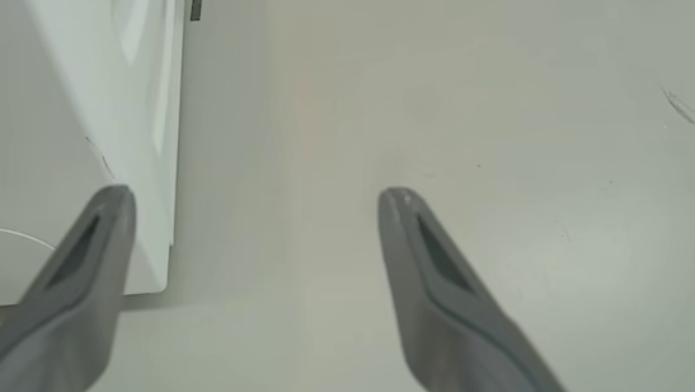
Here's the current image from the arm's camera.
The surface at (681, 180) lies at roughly 55 cm from the camera.
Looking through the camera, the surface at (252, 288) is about 47 cm away.
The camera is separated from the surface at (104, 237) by 9 cm.
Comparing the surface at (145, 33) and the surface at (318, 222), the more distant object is the surface at (318, 222).
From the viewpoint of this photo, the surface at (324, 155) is 56 cm away.
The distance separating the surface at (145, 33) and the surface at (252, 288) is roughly 21 cm.
